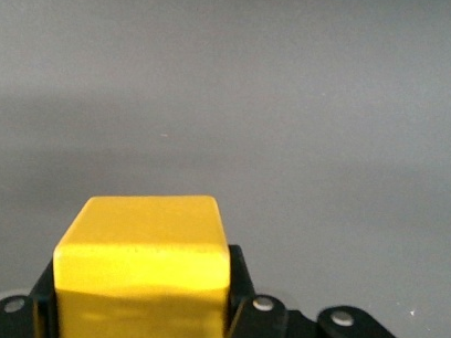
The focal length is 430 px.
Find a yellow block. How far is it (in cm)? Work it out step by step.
Pixel: (142, 263)
Edges: (56, 291), (228, 291)
Size in pixels = 228 - 56 = 172 px
Real size ~ 4.8 cm
Depth = focal length * real size / size in pixels = 430 * 4.8 / 172 = 12.0 cm
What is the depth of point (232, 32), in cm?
37.3
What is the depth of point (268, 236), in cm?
41.0
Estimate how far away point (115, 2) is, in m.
0.374
